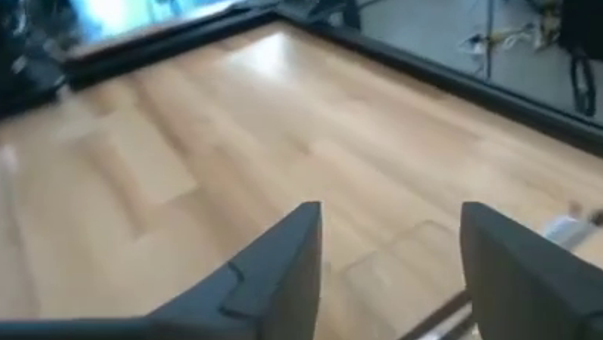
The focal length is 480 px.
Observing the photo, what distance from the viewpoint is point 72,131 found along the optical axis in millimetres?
534

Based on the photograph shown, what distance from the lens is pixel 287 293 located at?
2.76 inches

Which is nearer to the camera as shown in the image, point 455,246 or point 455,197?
point 455,246

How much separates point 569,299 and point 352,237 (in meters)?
0.274

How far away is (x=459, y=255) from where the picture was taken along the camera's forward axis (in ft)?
0.999

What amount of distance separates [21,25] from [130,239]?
1.168 ft

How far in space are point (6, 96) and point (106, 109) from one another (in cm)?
12.4

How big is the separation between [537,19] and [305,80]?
247.5cm

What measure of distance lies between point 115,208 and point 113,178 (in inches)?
1.77

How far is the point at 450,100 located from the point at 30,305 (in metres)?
0.381

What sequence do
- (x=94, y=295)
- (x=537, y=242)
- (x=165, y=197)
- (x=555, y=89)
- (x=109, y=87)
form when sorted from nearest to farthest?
(x=537, y=242), (x=94, y=295), (x=165, y=197), (x=109, y=87), (x=555, y=89)

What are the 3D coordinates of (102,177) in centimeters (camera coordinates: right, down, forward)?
(-17.8, 0.6, 45.1)

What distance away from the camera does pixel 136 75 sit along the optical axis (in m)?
0.633

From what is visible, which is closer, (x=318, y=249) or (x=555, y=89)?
(x=318, y=249)

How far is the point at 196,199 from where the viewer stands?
40.1 cm

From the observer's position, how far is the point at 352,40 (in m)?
0.589

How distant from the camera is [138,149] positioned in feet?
1.581

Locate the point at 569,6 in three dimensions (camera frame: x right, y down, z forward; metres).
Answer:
(1.209, -0.734, 1.989)

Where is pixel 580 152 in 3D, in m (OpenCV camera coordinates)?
(0.225, -0.014, 0.363)

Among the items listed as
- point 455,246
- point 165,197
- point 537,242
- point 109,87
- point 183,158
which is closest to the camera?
point 537,242

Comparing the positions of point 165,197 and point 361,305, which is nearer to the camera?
point 361,305

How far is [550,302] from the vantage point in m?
0.067

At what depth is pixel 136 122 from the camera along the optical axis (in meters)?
0.530
